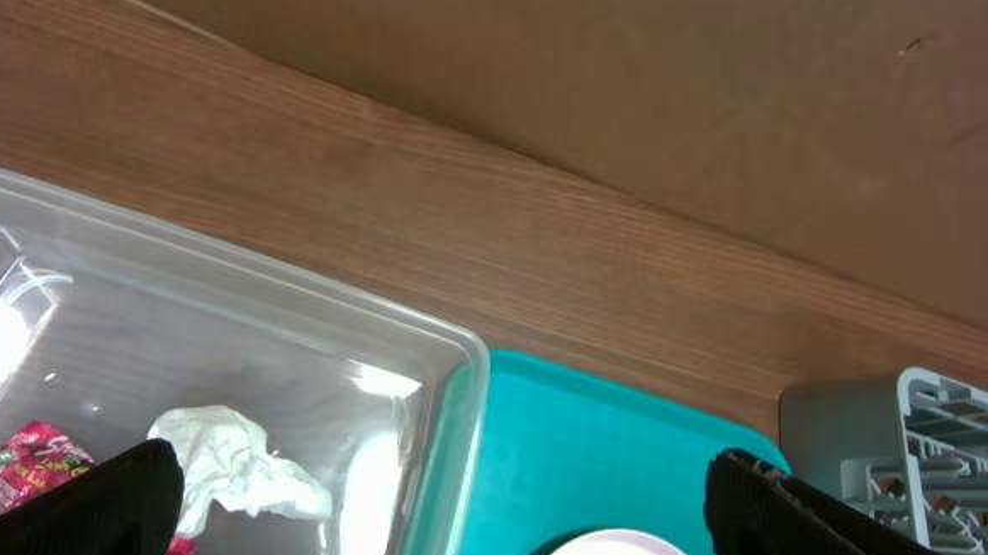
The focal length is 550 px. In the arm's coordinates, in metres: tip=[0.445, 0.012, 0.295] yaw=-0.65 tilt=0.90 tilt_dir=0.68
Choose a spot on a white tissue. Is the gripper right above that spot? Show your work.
White tissue: pixel (235, 476)
Where the gripper would land: (315, 501)
Gap right in the picture ≈ -0.048 m
Gap up in the picture ≈ 0.012 m
Picture right, in the arm's axes = (cos(yaw), sin(yaw)) = (cos(-0.65), sin(-0.65)) = (0.796, -0.605)
Picture up, in the arm's axes = (-sin(yaw), cos(yaw)) = (0.605, 0.796)
Move = gap right × picture right + gap up × picture up = -0.048 × (0.796, -0.605) + 0.012 × (0.605, 0.796) = (-0.031, 0.039) m
Target = tip + move = (0.445, 0.012) + (-0.031, 0.039) = (0.414, 0.051) m
Length of the move = √((-0.031)² + 0.039²) = 0.050 m
Lined up (within 0.02 m)? 0.050 ≥ 0.02, so no
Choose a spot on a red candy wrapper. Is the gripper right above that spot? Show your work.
Red candy wrapper: pixel (43, 460)
Where the gripper would land: (315, 501)
Gap right in the picture ≈ -0.152 m
Gap up in the picture ≈ 0.018 m
Picture right, in the arm's axes = (cos(yaw), sin(yaw)) = (cos(-0.65), sin(-0.65)) = (0.796, -0.605)
Picture up, in the arm's axes = (-sin(yaw), cos(yaw)) = (0.605, 0.796)
Move = gap right × picture right + gap up × picture up = -0.152 × (0.796, -0.605) + 0.018 × (0.605, 0.796) = (-0.110, 0.106) m
Target = tip + move = (0.445, 0.012) + (-0.110, 0.106) = (0.335, 0.118) m
Length of the move = √((-0.110)² + 0.106²) = 0.153 m
Lined up (within 0.02 m)? 0.153 ≥ 0.02, so no
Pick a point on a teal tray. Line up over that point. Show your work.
Teal tray: pixel (598, 452)
Where the gripper would land: (315, 501)
Gap right in the picture ≈ 0.213 m
Gap up in the picture ≈ 0.039 m
Picture right, in the arm's axes = (cos(yaw), sin(yaw)) = (cos(-0.65), sin(-0.65)) = (0.796, -0.605)
Picture up, in the arm's axes = (-sin(yaw), cos(yaw)) = (0.605, 0.796)
Move = gap right × picture right + gap up × picture up = 0.213 × (0.796, -0.605) + 0.039 × (0.605, 0.796) = (0.193, -0.098) m
Target = tip + move = (0.445, 0.012) + (0.193, -0.098) = (0.638, -0.086) m
Length of the move = √(0.193² + (-0.098)²) = 0.216 m
Already lined up (within 0.02 m)? 0.216 ≥ 0.02, so no
